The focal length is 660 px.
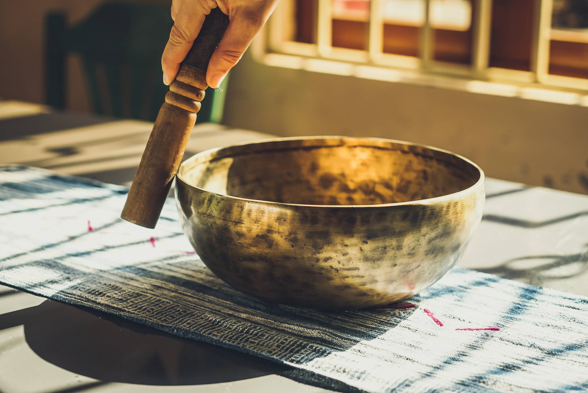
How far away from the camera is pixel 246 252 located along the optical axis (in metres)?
0.52

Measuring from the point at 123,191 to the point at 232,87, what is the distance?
1.82 meters

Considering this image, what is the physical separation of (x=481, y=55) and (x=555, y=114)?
348 millimetres

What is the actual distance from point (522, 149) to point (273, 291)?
1723 millimetres

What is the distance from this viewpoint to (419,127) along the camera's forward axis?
228cm

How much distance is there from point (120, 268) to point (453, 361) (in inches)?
13.8

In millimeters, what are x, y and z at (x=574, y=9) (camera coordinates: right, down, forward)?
(875, -585, 2048)

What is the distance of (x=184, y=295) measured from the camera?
609 millimetres

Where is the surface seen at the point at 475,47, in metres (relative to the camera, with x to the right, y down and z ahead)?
(0.60, -0.50, 2.19)

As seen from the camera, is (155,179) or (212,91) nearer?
(155,179)

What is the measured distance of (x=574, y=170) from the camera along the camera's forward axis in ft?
6.51

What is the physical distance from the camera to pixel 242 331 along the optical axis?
21.1 inches

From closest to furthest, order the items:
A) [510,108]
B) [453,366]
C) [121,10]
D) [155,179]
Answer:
[453,366], [155,179], [510,108], [121,10]

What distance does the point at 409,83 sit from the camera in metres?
2.25

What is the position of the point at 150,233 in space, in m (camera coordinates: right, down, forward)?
(-0.17, 0.04, 0.79)

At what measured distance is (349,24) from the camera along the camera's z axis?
255cm

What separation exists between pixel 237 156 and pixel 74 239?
215mm

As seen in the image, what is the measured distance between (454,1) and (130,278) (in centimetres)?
196

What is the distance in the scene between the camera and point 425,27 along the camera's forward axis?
7.45 feet

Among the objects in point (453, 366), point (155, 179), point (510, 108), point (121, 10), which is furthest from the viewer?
point (121, 10)

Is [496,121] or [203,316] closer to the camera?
[203,316]

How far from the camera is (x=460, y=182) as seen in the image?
2.14 ft

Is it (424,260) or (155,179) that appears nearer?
(424,260)
